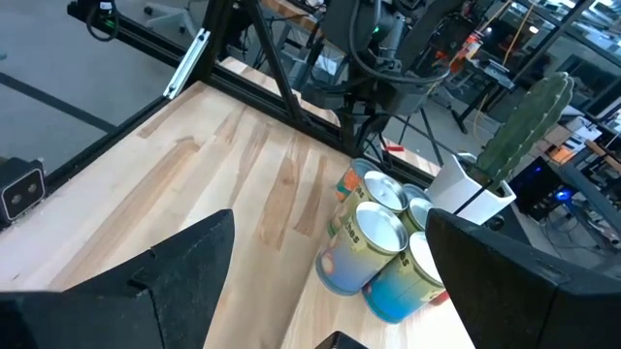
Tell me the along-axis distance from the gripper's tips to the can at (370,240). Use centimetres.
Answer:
around 18.8 centimetres
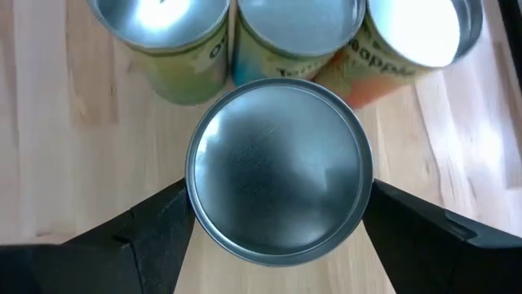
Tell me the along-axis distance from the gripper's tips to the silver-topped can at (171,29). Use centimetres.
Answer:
around 4.0 centimetres
